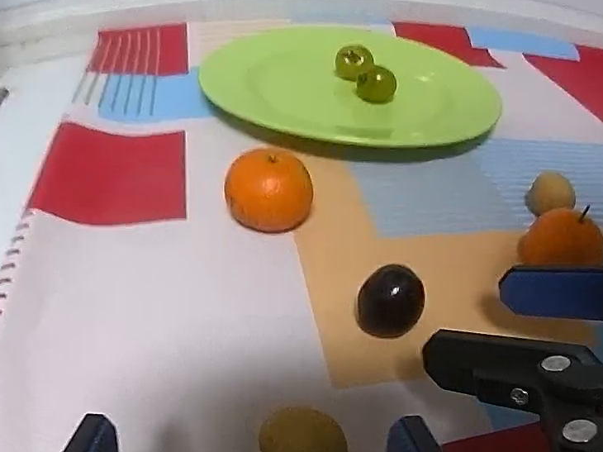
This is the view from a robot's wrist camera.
If someone wrongly assumed the yellow fruit at pixel x=301, y=442 and the tangerine at pixel x=268, y=185 were equally far from the camera, would they underestimate or overestimate how big the yellow fruit at pixel x=301, y=442 is compared with the tangerine at pixel x=268, y=185? Answer: overestimate
If the gripper traveled in a straight line from the camera to each object, which trip would be shorter, the yellow fruit at pixel x=301, y=442 or the tangerine at pixel x=268, y=185? Answer: the yellow fruit
